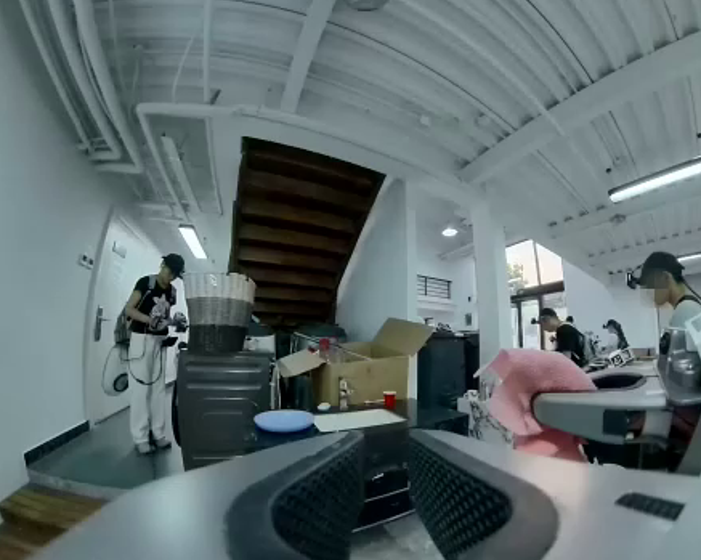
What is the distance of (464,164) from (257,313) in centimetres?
300.1

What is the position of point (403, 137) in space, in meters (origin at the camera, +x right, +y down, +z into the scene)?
(0.414, -1.224, 1.918)

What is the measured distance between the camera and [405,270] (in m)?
1.96

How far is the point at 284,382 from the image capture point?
2.45 metres

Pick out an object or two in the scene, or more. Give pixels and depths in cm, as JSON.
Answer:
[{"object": "plate", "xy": [284, 421], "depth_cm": 91.1}]

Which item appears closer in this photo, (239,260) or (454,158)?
(454,158)

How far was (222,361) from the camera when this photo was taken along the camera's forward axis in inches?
48.65

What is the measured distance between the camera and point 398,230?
6.981 ft

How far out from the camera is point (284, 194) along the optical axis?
2.26 m

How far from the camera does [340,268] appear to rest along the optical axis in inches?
117.56

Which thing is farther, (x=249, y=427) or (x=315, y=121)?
(x=315, y=121)

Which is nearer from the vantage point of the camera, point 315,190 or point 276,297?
point 315,190

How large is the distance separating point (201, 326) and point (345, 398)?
85.8cm

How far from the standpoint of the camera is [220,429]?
3.701 ft

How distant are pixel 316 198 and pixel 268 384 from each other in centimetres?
170.4

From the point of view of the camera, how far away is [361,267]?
2735 mm

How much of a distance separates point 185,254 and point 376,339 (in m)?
3.46

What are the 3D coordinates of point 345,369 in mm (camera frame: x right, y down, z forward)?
(-35, 510, 1320)
